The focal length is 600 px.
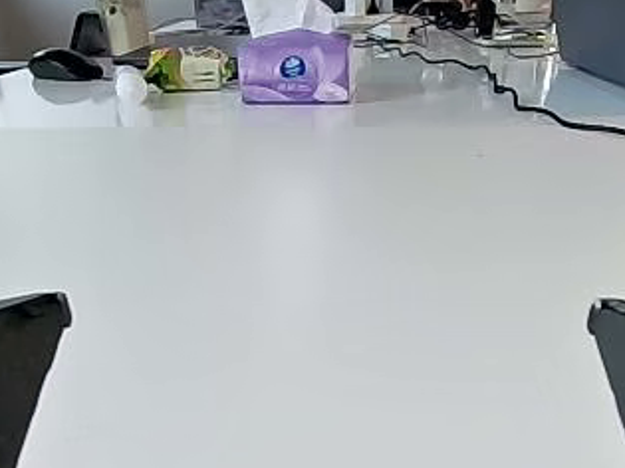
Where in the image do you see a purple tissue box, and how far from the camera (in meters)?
(294, 66), 0.655 meters

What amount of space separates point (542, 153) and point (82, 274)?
33.3cm

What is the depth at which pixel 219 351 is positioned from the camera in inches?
9.50

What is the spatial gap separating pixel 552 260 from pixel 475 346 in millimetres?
90

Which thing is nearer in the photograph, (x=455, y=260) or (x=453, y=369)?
(x=453, y=369)

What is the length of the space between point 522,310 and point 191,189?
253 mm

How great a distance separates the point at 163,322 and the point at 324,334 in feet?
0.239

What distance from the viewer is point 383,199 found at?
1.259 feet

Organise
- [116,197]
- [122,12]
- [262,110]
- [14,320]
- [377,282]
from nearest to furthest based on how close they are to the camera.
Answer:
[14,320], [377,282], [116,197], [262,110], [122,12]

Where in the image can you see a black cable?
(604, 129)

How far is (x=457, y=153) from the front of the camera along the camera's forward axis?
18.29 inches

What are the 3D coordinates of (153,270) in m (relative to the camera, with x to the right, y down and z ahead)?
(-0.081, 0.019, 0.314)

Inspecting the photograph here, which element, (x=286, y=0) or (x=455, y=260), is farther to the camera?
(x=286, y=0)

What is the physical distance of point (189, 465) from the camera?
0.606 feet

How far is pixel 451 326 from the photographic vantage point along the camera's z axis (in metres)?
0.246

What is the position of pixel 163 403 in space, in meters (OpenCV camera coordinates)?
(-0.053, 0.061, 0.214)

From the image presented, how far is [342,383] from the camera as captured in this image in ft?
0.709

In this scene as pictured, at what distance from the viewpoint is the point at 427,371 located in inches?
8.62

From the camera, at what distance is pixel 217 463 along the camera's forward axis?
0.606 feet
